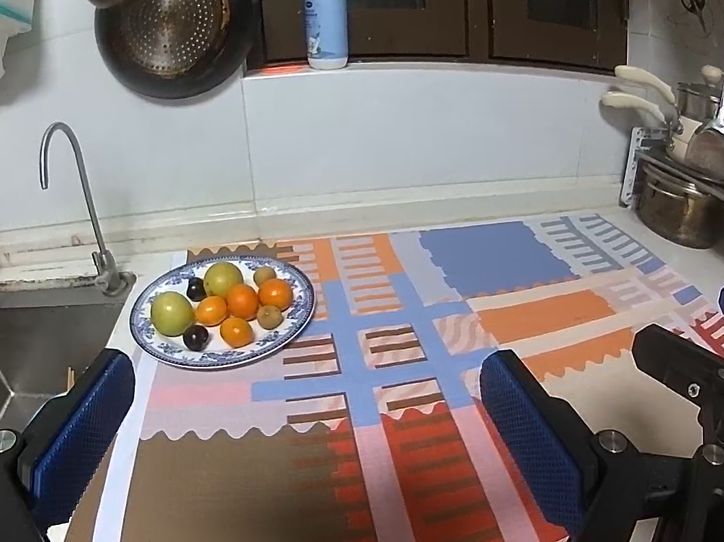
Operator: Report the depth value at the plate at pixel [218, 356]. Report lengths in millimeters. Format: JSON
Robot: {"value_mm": 403}
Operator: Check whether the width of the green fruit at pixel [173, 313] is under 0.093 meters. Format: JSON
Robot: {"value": true}
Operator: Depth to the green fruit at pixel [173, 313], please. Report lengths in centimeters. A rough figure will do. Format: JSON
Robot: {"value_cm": 44}
